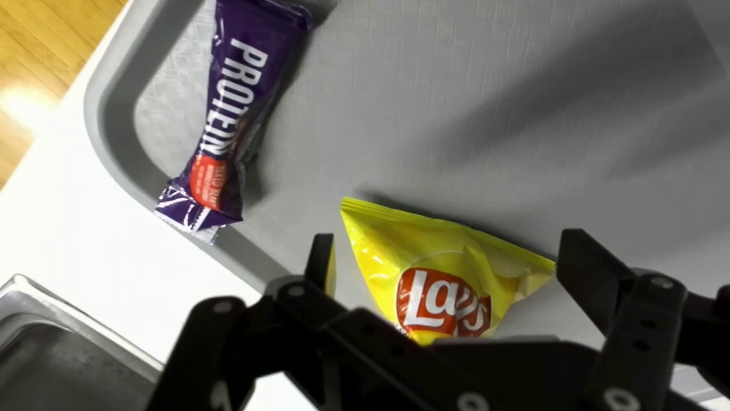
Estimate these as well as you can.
Estimate the camera's range to pixel [150, 214]. Give it in centimeters. Answer in JSON. Answer: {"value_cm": 29.5}
In this image, which is closer: the purple protein bar at [234, 97] or pixel [51, 226]? Answer in JSON. Answer: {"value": "purple protein bar at [234, 97]"}
Roughly how far is pixel [150, 214] from the purple protein bar at [234, 97] in the actual scene? Give it in centimeters. Answer in JSON. Answer: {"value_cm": 14.4}
When you look at this photo, can you tell me which of the two, pixel [347, 155] or pixel [439, 71], is positioned farther away from the camera that took it? Answer in JSON. Answer: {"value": "pixel [347, 155]"}
How far off is pixel [74, 393] from pixel [520, 137]? Give it in centimeters. Answer in JSON. Answer: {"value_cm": 77.5}
